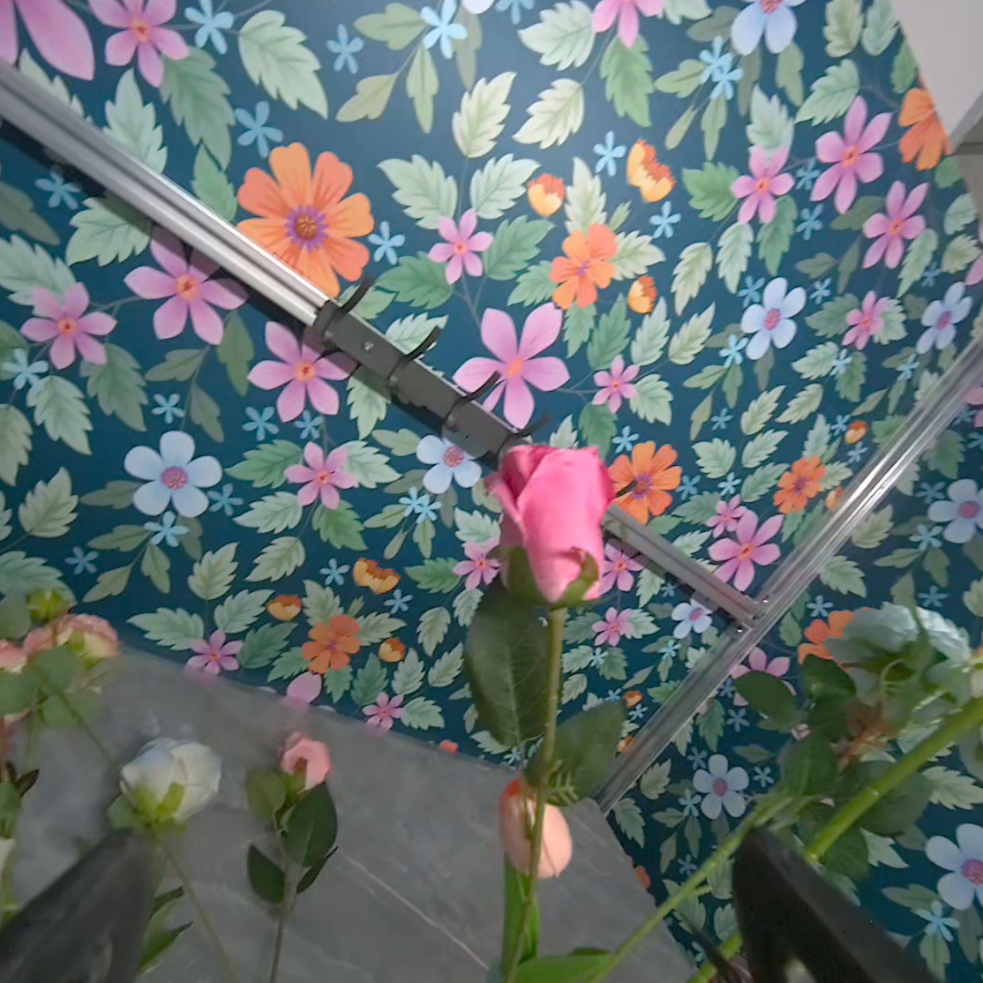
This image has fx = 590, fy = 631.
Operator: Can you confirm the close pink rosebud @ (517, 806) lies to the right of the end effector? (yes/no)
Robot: Yes
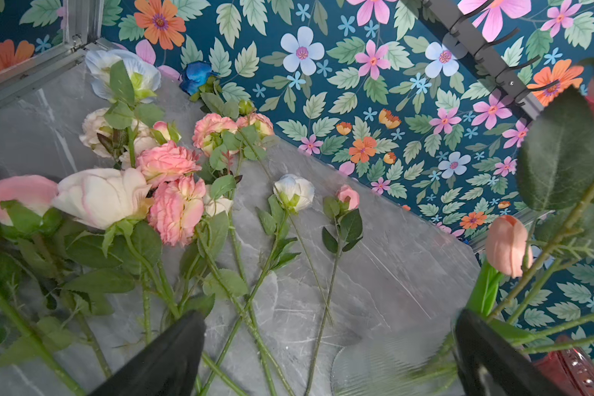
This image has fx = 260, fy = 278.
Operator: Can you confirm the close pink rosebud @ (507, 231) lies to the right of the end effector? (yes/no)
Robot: Yes
